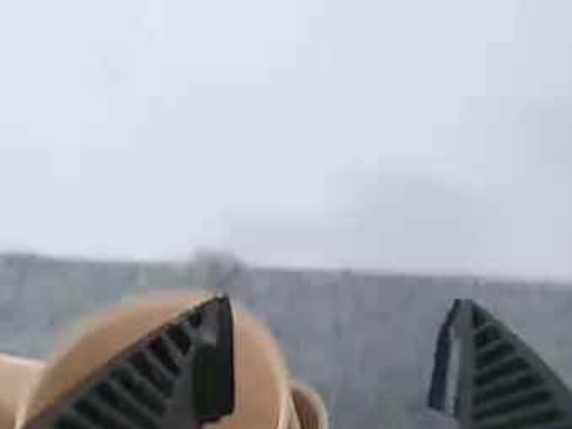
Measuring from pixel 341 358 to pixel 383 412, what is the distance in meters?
0.04

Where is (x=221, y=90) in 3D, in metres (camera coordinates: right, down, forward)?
(-0.035, -0.067, 0.408)

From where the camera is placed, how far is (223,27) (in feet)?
1.24

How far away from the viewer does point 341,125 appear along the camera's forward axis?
413 mm

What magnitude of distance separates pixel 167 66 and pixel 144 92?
0.03m

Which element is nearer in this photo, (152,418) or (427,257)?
(152,418)

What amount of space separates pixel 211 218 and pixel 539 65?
22.8 cm

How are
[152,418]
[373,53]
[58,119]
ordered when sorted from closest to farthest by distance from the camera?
[152,418] < [373,53] < [58,119]

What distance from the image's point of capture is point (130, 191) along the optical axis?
0.49 m

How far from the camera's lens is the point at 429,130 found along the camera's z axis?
406 mm

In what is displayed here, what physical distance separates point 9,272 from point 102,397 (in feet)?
1.47

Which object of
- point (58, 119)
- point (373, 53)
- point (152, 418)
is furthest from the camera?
point (58, 119)

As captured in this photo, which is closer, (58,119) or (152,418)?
(152,418)

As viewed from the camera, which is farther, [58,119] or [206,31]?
[58,119]

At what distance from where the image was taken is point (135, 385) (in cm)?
10.5

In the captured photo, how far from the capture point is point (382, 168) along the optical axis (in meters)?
0.43

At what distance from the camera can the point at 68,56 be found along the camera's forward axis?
0.41m

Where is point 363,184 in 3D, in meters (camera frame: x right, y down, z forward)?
(0.046, -0.017, 0.446)

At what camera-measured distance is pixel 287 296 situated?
0.47 m

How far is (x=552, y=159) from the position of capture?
40.7 centimetres

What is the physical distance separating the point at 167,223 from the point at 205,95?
12.1 centimetres

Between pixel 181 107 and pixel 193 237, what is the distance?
4.43 inches

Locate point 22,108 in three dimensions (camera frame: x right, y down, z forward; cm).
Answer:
(-15.5, -6.2, 44.7)
